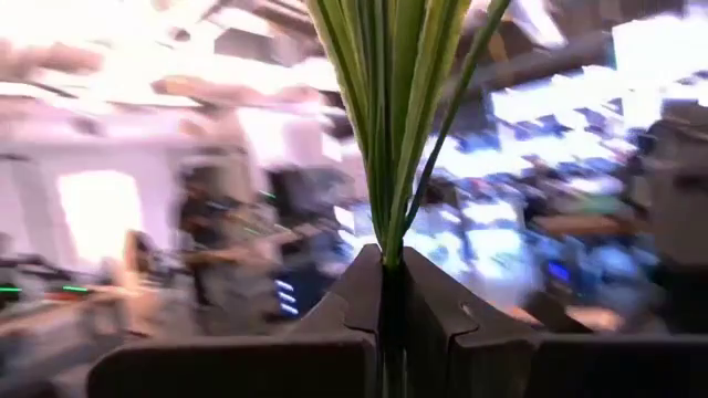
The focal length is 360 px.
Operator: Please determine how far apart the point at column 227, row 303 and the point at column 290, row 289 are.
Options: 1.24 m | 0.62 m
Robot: 0.62 m
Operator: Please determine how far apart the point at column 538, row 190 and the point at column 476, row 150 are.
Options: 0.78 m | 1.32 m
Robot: 0.78 m
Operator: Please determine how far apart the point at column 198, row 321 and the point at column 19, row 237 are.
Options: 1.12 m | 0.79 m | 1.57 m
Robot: 1.57 m
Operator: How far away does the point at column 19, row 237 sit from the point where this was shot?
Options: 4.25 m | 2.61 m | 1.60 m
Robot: 2.61 m
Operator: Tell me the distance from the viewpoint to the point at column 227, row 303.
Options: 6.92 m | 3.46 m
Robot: 3.46 m
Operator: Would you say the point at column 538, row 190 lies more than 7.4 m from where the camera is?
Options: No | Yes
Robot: No
